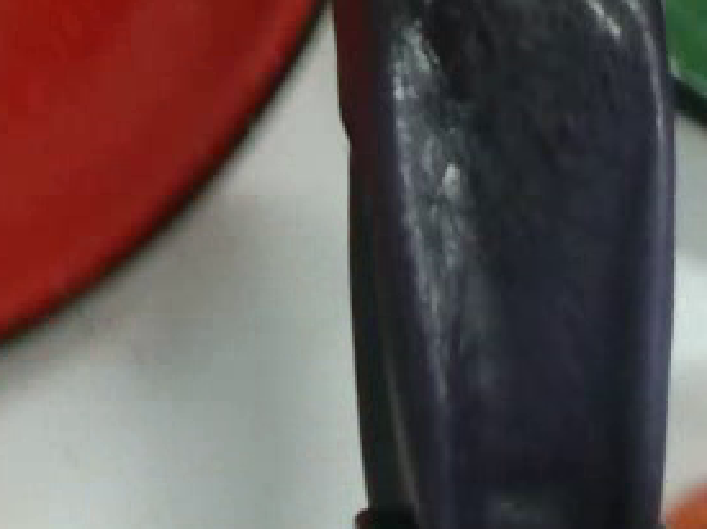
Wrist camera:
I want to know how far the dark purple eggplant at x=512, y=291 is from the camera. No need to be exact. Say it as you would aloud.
Fifteen centimetres
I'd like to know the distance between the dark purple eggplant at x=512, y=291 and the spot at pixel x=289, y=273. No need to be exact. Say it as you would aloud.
Fourteen centimetres
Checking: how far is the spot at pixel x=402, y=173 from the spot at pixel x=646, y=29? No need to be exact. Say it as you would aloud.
Three centimetres
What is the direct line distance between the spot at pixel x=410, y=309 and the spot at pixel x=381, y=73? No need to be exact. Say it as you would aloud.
Two centimetres
